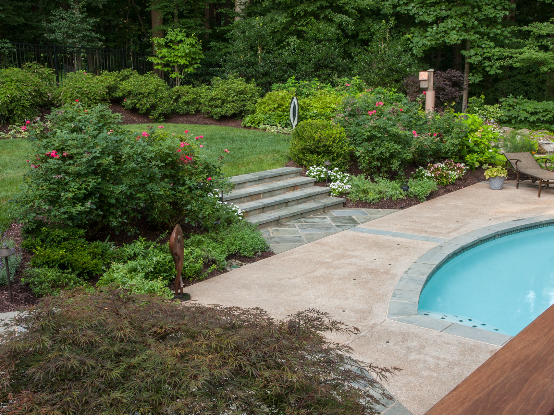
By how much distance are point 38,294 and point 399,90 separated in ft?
47.0

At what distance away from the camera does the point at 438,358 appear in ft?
12.5

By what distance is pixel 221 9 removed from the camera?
837 inches

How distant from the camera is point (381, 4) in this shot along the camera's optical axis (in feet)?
62.7

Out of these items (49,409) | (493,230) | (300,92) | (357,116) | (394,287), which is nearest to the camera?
(49,409)

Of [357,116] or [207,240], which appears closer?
[207,240]

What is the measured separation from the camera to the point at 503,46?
1925 cm

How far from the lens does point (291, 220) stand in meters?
8.29

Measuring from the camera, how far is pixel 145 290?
16.1 feet

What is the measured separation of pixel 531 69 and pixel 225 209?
17.6 meters

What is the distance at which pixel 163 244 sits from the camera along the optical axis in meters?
6.09

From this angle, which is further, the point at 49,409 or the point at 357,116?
the point at 357,116

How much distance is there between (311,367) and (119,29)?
2704 cm

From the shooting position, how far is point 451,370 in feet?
11.9

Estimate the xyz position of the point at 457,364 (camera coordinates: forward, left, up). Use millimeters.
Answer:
(3705, -1383, -1207)

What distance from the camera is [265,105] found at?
14.4 m

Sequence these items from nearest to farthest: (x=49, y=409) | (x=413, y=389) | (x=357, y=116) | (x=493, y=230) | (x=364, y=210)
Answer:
1. (x=49, y=409)
2. (x=413, y=389)
3. (x=493, y=230)
4. (x=364, y=210)
5. (x=357, y=116)

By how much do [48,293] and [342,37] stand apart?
54.2ft

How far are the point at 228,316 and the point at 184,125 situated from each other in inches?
463

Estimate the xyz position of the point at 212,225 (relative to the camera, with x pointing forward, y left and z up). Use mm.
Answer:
(6741, 892, -249)

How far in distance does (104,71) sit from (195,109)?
2.89 m

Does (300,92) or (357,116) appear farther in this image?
(300,92)

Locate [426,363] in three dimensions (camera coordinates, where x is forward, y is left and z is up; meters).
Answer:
(3.73, -1.16, -1.21)
